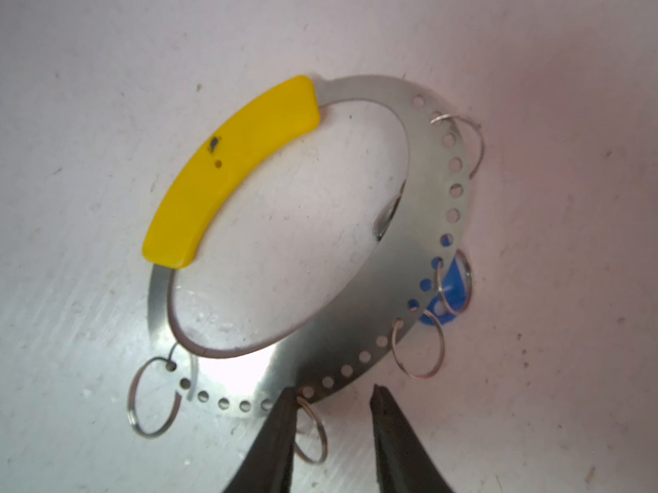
Quick one: is the yellow segment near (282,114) leftward of the tool tip? Reply YES or NO.
Answer: YES.
Along the gripper's pointing direction, would the yellow segment lie beyond a 7.9 centimetres advance? Reply YES or NO.
Answer: NO.
